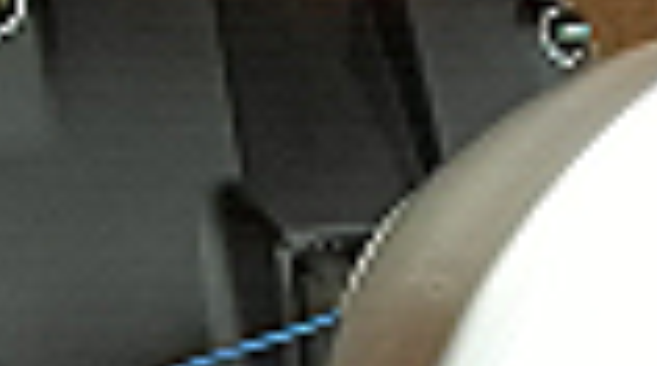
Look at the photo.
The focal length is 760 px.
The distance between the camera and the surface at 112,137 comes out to 484 mm.
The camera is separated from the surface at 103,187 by 473 mm.
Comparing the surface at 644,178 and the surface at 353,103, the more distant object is the surface at 353,103.
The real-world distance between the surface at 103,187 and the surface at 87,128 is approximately 40 mm.
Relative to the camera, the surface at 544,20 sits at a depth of 749 mm.
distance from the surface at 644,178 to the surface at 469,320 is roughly 43 mm
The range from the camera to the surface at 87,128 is 476 mm.
